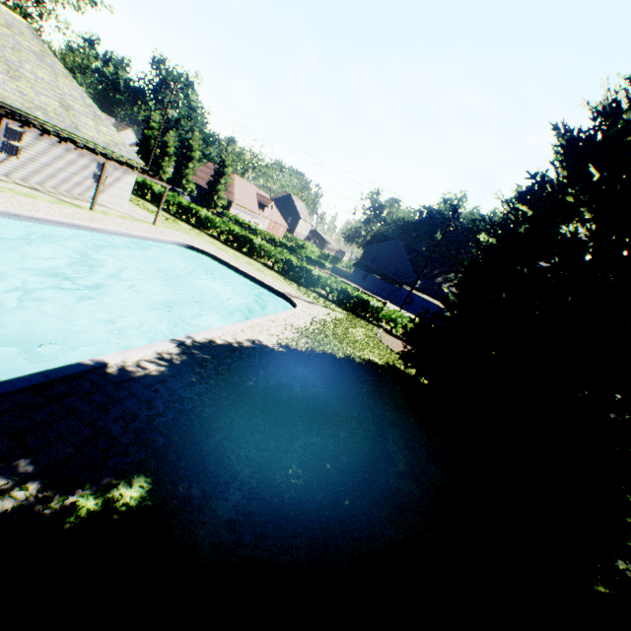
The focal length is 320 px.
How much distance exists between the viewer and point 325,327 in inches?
728

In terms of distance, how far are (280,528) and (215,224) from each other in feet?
99.6

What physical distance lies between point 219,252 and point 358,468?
2109cm

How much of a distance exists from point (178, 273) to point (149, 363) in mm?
16926

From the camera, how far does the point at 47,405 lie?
207 inches

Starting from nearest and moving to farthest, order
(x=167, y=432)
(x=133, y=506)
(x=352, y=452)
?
(x=133, y=506)
(x=167, y=432)
(x=352, y=452)

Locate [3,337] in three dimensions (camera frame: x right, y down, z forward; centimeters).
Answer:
(-922, 66, 932)

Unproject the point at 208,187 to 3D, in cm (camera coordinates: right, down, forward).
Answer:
(-1675, -1999, 4941)

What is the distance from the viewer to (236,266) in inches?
895

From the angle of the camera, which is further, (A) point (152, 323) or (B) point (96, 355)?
(A) point (152, 323)

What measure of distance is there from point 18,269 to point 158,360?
1094cm

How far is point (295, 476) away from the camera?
21.0 feet

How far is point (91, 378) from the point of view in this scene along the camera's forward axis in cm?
629

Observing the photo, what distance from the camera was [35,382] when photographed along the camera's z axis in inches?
218

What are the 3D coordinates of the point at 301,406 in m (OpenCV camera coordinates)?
(-0.41, 2.59, 8.96)

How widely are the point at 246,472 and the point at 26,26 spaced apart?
2760cm

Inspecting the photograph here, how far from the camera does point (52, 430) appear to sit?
4.91 metres

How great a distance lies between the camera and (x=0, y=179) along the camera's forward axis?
15664mm

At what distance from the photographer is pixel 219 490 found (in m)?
5.24

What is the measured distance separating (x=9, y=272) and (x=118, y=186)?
12.2m

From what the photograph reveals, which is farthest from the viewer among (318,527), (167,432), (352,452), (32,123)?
(32,123)

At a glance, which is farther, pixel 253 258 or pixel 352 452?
pixel 253 258
